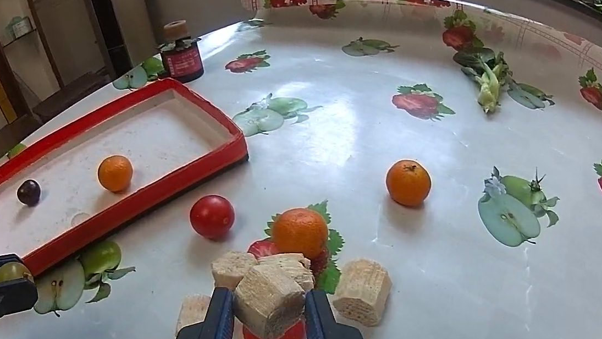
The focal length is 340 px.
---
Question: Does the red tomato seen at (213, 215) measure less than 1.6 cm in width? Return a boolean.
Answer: False

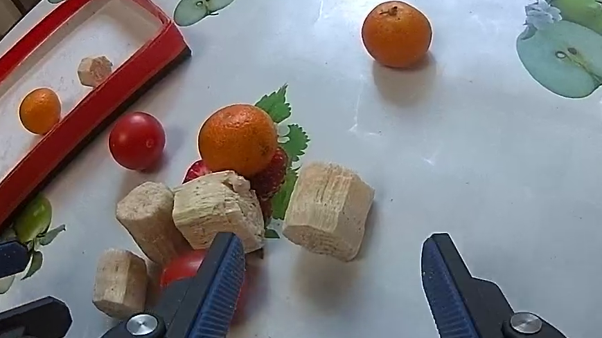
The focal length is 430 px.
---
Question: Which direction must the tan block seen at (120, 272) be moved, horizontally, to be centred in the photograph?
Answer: Right.

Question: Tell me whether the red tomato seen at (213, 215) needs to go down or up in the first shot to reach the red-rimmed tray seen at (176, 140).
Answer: Up.

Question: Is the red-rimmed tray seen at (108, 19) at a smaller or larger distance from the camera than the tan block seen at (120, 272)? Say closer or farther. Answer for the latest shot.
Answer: Farther.

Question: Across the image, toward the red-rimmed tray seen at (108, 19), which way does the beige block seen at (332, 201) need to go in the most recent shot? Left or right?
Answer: Left.

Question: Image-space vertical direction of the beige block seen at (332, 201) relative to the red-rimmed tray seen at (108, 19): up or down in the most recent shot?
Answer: Down.

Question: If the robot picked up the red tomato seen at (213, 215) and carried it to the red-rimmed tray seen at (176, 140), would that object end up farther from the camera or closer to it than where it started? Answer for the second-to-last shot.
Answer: Farther.

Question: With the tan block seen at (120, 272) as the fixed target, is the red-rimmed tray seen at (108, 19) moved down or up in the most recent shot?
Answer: Down.

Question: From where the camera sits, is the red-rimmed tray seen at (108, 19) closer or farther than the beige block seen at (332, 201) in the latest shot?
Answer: Farther.

